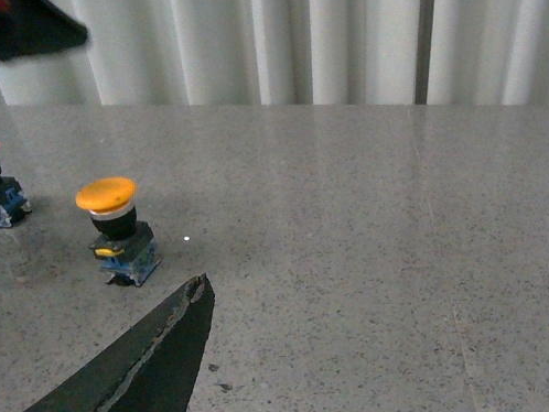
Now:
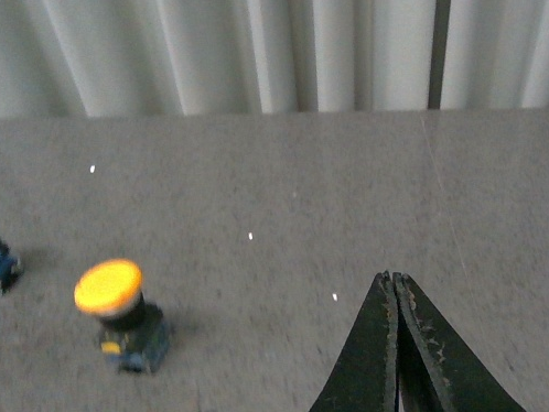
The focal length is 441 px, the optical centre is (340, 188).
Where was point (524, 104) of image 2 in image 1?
[505, 101]
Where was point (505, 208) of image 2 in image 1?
[476, 176]
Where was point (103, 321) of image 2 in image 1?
[98, 222]
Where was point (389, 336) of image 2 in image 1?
on the gripper
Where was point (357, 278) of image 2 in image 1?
[332, 222]
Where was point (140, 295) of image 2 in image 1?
[133, 206]
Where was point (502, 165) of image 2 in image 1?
[478, 145]
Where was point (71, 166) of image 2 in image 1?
[82, 140]
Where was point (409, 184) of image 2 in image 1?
[389, 157]
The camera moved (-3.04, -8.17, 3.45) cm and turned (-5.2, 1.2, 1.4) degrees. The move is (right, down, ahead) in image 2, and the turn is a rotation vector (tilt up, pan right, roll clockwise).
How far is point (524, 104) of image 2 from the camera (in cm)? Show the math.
Same point in image 1: (505, 101)
Lens distortion: small
With the camera's turn undone = (505, 101) rotated by (5.2, -1.2, -1.4) degrees = (495, 55)
Shift in y = 55 - 104 = -49 px
Pixels from centre = 55 - 188 = -133 px
Depth = (focal length * move down - pixels from centre * move ahead) / shift = (441 * (-8.17) - (-133) * 3.45) / (-49) = (-3602.97 - (-458.85)) / (-49) = -3144.12 / (-49) = 64.2 cm
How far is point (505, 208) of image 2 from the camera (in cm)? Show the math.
Same point in image 1: (476, 176)
Lens distortion: small
With the camera's turn undone = (476, 176) rotated by (5.2, -1.2, -1.4) degrees = (466, 133)
Shift in y = 133 - 208 = -75 px
Pixels from centre = 133 - 188 = -55 px
Depth = (focal length * move down - pixels from centre * move ahead) / shift = (441 * (-8.17) - (-55) * 3.45) / (-75) = (-3602.97 - (-189.75)) / (-75) = -3413.22 / (-75) = 45.5 cm
